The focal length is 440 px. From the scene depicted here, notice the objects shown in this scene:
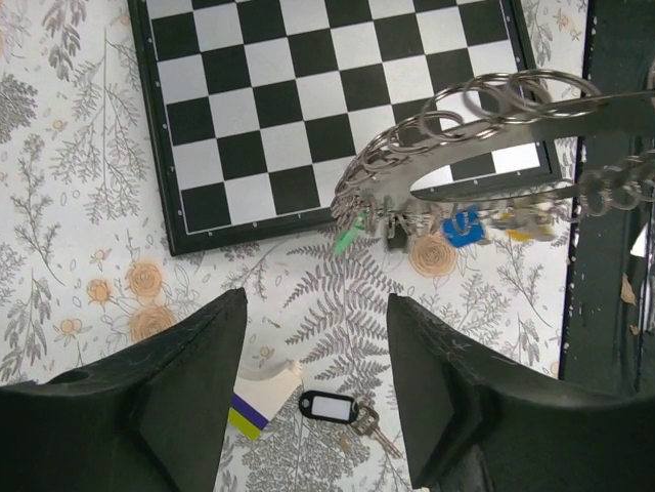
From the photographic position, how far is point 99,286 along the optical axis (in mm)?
358

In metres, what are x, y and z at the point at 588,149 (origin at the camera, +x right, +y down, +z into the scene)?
(0.222, -0.082, 0.376)

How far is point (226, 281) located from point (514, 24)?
317 mm

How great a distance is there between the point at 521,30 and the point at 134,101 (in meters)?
0.328

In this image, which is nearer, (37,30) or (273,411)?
(273,411)

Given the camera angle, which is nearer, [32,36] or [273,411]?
[273,411]

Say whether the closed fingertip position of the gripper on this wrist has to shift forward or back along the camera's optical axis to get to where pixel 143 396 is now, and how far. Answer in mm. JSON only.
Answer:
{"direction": "back", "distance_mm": 80}

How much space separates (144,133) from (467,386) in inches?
14.36

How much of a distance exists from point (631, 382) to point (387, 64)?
0.328 m

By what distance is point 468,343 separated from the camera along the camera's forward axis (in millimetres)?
100

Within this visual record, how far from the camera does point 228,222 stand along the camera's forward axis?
0.345 m

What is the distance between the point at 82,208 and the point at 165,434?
1.118 ft

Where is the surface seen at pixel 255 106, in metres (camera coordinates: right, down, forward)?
(-0.058, -0.112, 0.351)

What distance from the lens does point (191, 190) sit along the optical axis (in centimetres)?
34.6

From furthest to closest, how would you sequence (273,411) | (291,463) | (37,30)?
(37,30) > (291,463) > (273,411)

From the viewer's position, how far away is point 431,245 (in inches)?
14.47

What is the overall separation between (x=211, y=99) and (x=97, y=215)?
13.5cm

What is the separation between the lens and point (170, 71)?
35.2 cm

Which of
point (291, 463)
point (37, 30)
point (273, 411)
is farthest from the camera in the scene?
point (37, 30)

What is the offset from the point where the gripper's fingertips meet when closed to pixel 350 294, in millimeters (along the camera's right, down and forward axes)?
(24, 20, 214)

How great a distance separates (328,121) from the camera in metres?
0.352

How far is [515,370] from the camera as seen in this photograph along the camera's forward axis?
0.085 m

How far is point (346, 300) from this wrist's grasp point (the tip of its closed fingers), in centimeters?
21.6

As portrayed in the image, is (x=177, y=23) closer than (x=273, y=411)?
No

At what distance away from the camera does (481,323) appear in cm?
36.3

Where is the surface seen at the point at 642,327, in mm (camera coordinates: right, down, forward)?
(259, 67, 363)

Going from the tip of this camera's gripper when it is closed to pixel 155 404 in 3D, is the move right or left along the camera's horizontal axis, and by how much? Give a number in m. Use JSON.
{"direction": "left", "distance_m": 0.024}
